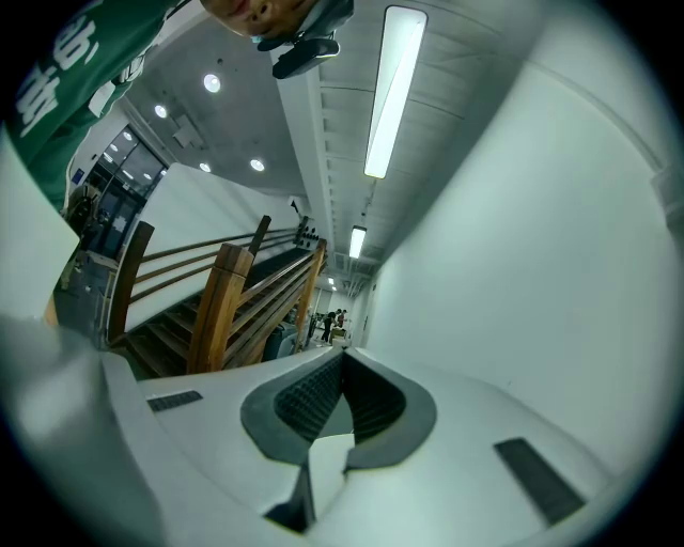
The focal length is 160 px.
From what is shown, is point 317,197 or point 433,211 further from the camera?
point 317,197

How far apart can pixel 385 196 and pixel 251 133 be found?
2.704 meters

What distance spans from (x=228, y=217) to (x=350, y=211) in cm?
197.6

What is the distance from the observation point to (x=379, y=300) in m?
2.606

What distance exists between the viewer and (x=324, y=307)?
407.4 cm

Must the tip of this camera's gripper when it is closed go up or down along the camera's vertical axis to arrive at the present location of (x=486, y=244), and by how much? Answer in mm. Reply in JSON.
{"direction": "up", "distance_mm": 170}

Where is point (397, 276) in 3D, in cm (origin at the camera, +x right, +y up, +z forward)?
(65.5, -6.4, 195.7)

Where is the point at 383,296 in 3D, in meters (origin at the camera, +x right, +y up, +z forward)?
(0.597, -0.394, 2.438)

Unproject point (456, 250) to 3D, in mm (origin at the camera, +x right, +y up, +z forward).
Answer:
(631, 115, 796)

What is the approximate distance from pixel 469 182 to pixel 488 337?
82.8 centimetres

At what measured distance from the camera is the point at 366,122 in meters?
1.029

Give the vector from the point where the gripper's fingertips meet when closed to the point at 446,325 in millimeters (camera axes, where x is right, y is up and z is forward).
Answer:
(541, -233, 637)

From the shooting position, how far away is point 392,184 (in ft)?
5.271

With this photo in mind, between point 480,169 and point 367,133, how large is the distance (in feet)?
3.182

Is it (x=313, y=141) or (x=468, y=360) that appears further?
(x=313, y=141)

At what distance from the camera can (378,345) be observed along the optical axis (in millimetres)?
1919

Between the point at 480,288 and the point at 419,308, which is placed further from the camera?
the point at 419,308

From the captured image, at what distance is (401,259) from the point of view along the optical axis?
1932 mm

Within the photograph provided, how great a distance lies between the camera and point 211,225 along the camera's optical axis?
1955mm

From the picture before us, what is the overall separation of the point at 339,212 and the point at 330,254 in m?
1.360

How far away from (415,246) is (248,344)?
1923mm

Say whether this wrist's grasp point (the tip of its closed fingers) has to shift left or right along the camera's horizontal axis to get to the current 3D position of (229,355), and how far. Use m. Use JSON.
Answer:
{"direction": "left", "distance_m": 0.914}

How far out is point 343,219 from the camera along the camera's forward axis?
8.372 feet

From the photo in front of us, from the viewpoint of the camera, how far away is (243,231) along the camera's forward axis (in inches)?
104.67

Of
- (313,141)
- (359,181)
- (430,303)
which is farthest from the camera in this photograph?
(359,181)

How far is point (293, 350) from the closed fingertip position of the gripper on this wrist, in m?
2.472

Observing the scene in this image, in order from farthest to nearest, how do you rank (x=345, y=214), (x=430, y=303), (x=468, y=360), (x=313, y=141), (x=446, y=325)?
(x=345, y=214) > (x=313, y=141) > (x=430, y=303) > (x=446, y=325) > (x=468, y=360)
